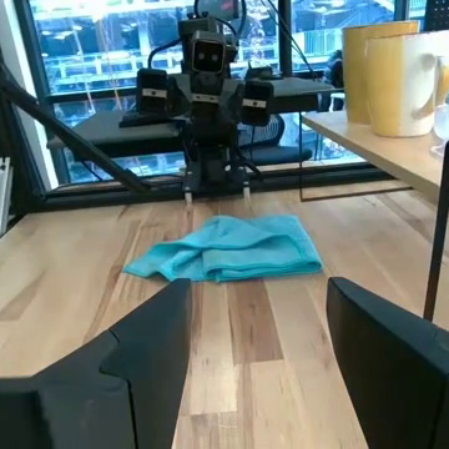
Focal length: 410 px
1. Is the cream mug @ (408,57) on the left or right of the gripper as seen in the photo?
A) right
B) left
A
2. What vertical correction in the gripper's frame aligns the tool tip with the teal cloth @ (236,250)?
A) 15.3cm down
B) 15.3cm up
A
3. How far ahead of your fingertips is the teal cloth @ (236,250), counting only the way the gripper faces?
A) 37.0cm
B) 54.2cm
A
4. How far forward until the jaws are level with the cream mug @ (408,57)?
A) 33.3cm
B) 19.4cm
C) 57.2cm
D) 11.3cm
A
